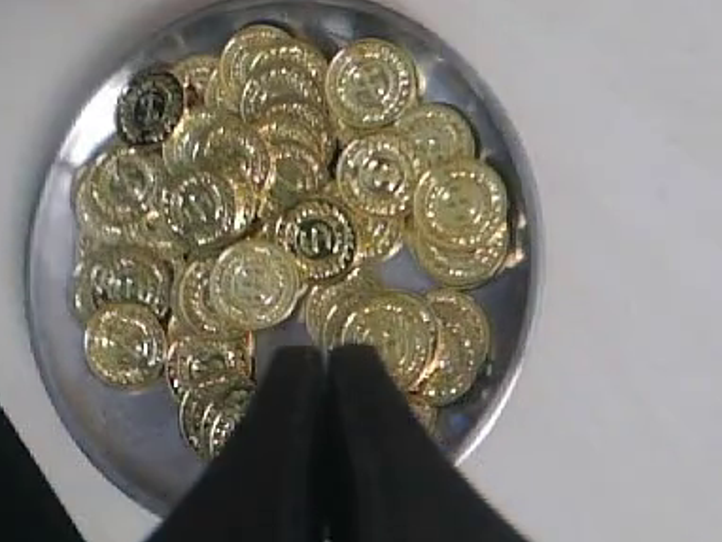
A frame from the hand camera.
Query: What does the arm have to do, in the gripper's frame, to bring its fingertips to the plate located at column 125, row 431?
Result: 6.9 cm to the left, 14.3 cm down and 18.9 cm forward to reach the plate.
